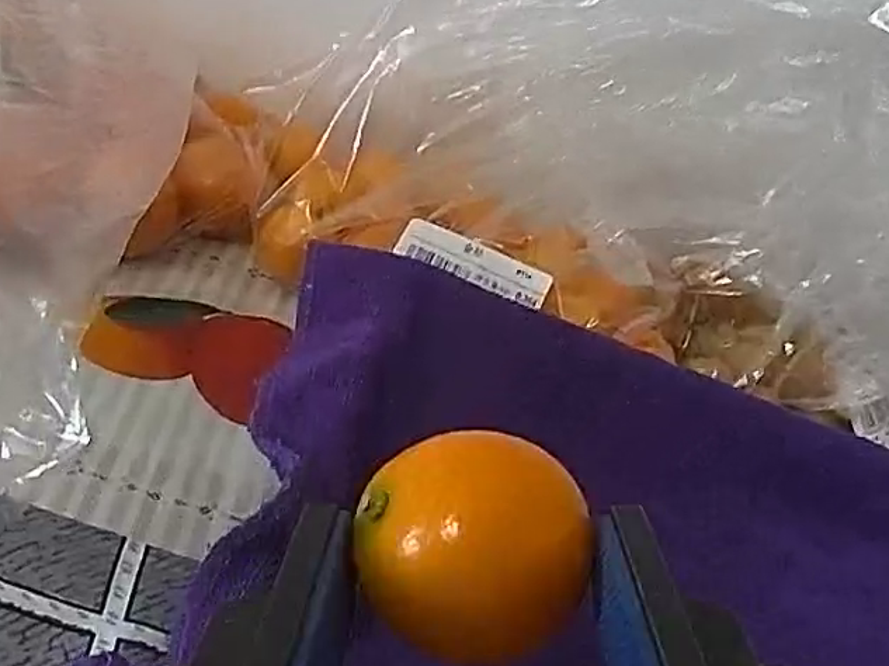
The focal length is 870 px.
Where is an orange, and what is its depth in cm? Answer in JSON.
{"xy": [473, 541], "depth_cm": 10.7}
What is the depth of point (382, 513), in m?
0.113
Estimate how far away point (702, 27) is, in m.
0.315
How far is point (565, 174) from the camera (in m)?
0.337
